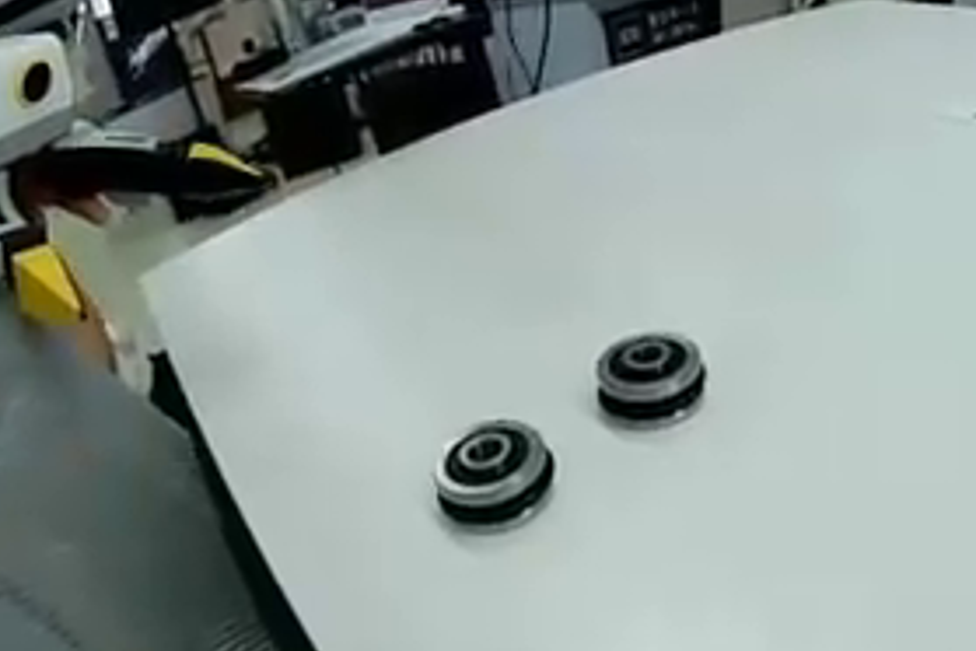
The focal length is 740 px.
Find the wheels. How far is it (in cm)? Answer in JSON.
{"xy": [491, 470], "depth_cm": 25.5}
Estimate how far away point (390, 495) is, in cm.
28.7
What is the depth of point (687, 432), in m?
0.276
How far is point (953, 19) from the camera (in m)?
0.841
